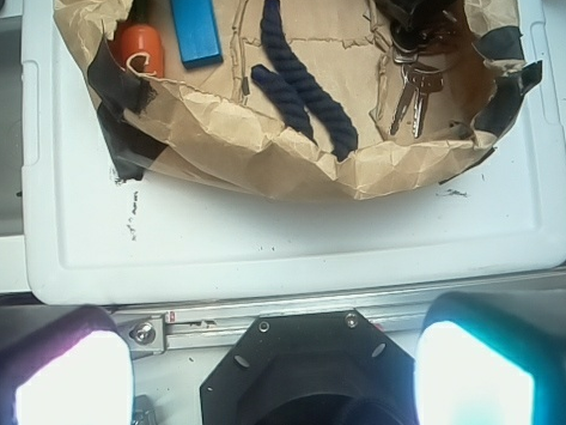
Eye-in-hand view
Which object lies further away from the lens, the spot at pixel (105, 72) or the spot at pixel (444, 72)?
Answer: spot at pixel (444, 72)
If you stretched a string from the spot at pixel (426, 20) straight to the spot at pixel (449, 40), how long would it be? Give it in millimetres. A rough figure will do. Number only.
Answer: 24
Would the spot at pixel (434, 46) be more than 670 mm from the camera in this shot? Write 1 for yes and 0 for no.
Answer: 0
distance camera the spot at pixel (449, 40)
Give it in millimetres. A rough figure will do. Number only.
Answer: 287
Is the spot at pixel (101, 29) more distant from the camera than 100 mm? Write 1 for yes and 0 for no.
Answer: 1
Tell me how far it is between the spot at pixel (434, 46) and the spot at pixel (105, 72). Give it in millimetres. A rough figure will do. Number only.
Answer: 234
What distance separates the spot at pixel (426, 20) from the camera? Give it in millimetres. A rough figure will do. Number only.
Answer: 278
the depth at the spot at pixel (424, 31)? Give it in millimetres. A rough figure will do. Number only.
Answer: 285
